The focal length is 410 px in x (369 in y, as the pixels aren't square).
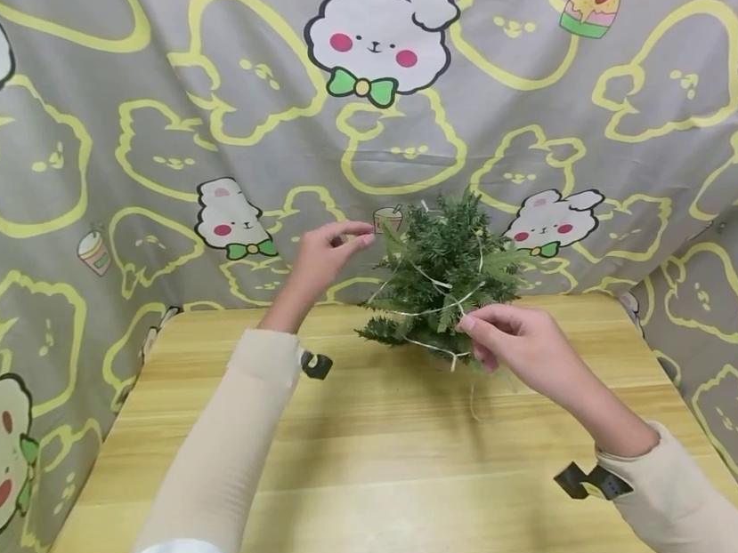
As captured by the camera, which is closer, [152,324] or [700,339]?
[700,339]

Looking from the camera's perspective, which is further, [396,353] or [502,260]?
[396,353]

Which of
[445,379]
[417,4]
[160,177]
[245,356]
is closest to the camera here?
[245,356]

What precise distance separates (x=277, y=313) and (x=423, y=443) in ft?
1.24

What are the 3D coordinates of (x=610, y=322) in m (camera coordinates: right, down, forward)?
(0.517, 0.111, 0.835)

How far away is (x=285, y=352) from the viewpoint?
46.5 cm

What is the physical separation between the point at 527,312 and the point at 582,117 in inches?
18.19

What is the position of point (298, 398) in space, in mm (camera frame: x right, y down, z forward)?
(-122, 239, 764)

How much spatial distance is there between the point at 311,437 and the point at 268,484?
9.2cm

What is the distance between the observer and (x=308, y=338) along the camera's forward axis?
0.88 meters

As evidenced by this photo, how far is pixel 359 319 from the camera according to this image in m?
0.92

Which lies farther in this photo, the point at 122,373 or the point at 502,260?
the point at 122,373

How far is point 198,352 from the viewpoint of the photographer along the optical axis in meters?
0.87

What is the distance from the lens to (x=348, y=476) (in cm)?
64.9

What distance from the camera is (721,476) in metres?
0.60

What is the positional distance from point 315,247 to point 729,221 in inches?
25.31

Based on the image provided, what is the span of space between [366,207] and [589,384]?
0.54 m

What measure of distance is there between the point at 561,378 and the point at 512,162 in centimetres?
47.6

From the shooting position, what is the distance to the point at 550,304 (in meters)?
0.89

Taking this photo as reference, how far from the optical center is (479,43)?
1.805 feet

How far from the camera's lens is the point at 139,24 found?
0.55 metres

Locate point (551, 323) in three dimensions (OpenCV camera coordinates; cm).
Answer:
(16.2, 4.6, 35.2)

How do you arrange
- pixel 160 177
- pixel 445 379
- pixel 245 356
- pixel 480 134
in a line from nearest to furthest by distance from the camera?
pixel 245 356 → pixel 480 134 → pixel 160 177 → pixel 445 379
